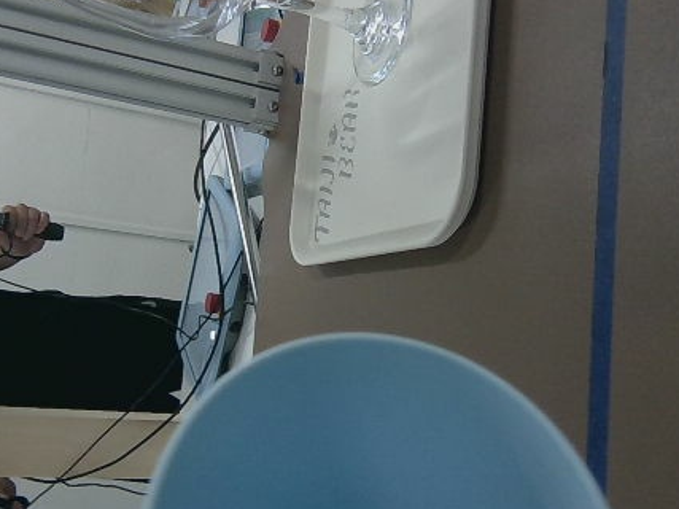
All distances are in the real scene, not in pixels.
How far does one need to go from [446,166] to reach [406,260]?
0.196 feet

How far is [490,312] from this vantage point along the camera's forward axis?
0.34 m

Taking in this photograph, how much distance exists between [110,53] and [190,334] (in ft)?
2.04

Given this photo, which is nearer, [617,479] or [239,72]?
[617,479]

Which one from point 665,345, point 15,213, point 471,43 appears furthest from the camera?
point 15,213

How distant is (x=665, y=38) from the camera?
0.27 metres

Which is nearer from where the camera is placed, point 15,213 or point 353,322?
point 353,322

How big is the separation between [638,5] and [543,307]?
0.12 m

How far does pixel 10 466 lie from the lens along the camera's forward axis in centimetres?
107.5

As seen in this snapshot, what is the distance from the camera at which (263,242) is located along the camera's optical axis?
2.093 ft

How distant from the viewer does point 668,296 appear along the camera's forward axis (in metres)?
0.25

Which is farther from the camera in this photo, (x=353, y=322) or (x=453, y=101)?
(x=353, y=322)

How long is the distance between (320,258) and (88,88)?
0.790 ft

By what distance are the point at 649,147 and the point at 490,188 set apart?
0.09m

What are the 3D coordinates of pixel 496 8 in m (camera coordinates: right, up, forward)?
(0.077, 0.120, 0.368)

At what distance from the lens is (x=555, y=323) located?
0.30m

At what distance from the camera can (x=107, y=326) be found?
1.50 meters

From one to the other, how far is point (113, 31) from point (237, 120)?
0.12 metres

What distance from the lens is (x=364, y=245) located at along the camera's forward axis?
0.44 meters

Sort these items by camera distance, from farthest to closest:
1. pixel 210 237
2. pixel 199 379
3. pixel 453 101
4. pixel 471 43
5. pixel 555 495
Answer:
pixel 210 237, pixel 199 379, pixel 453 101, pixel 471 43, pixel 555 495

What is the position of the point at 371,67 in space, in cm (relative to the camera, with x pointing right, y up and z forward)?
(2.0, 12.0, 47.7)

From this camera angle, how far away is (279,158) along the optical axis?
24.40 inches

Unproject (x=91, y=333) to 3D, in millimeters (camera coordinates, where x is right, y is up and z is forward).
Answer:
(-505, -160, 1477)
